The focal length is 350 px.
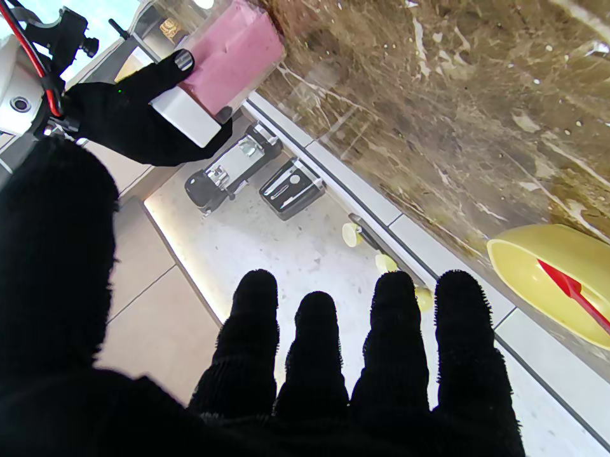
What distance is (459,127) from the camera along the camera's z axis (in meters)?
0.243

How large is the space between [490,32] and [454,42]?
2.4 cm

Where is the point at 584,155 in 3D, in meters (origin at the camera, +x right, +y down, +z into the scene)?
(0.140, -0.036, 0.177)

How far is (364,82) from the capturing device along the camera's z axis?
0.299m

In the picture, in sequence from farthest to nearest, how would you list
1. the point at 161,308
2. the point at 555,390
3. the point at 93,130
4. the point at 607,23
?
the point at 161,308 > the point at 555,390 > the point at 93,130 > the point at 607,23

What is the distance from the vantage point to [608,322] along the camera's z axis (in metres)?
0.203

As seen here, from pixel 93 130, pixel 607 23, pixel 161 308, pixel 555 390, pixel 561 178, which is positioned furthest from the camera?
pixel 161 308

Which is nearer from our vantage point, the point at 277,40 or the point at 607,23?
the point at 607,23

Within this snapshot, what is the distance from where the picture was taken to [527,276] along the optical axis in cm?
27.2

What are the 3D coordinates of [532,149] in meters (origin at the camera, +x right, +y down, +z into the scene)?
(0.130, -0.045, 0.203)

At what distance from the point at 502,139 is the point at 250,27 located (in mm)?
256

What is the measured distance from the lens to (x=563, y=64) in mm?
149

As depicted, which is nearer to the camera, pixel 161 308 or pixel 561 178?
pixel 561 178

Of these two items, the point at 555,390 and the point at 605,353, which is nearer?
the point at 605,353

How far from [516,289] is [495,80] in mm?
174

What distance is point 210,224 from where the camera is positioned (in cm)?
71.7

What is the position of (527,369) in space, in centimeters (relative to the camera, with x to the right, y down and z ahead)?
(33.3, 21.2, 52.3)

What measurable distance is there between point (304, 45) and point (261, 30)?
51mm

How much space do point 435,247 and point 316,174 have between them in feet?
0.853

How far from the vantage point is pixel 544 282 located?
26.6 centimetres

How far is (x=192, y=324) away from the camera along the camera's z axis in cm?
65.5

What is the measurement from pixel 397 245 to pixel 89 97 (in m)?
0.499

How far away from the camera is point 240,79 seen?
36.0 centimetres
